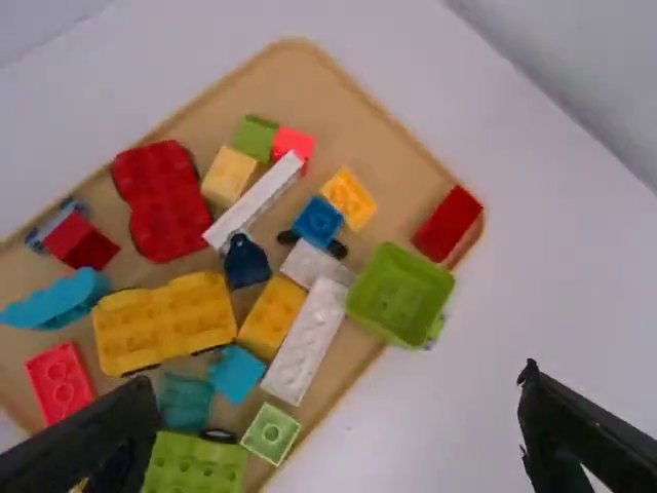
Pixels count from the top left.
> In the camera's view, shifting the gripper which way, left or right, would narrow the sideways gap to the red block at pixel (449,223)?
right
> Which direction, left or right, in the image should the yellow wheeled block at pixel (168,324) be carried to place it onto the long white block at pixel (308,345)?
right
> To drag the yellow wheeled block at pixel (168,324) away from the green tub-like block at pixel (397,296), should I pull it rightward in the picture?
no
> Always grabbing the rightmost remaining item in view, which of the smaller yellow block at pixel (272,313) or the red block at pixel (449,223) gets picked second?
the smaller yellow block
